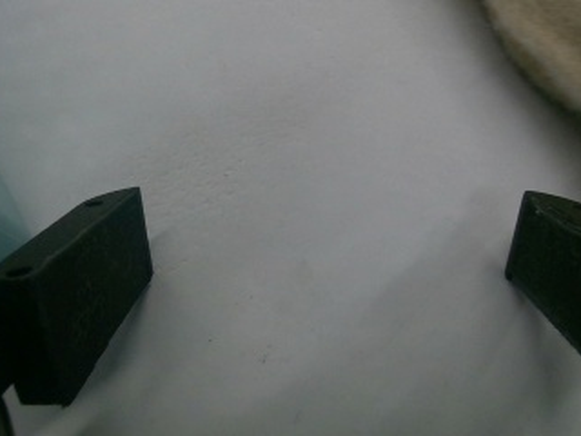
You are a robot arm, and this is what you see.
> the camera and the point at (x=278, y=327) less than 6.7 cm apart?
No
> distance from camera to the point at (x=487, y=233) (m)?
Around 0.104 m.
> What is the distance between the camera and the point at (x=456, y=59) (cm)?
13.1 cm.
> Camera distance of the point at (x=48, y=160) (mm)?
114 mm from the camera.
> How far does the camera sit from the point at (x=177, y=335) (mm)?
Maybe 93 mm.
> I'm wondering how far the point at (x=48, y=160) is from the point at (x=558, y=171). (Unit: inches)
Close to 5.8 in.
